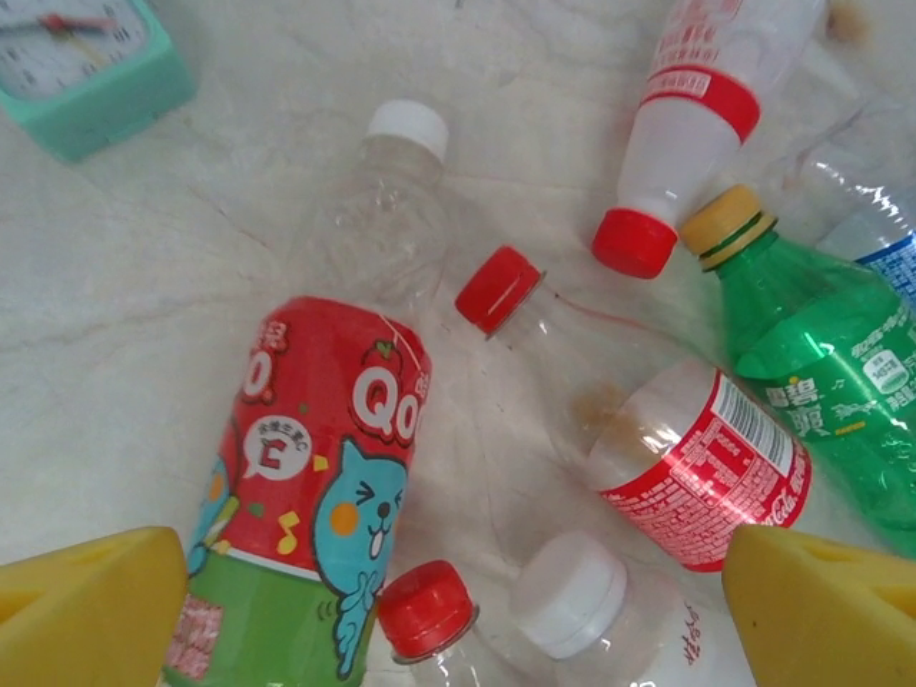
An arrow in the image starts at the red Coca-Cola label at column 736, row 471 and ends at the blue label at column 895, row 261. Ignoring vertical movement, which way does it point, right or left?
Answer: right
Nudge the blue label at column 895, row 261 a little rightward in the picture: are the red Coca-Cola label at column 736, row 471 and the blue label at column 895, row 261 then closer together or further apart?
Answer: further apart
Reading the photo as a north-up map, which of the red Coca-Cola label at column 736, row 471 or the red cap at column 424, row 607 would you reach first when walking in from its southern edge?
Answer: the red cap
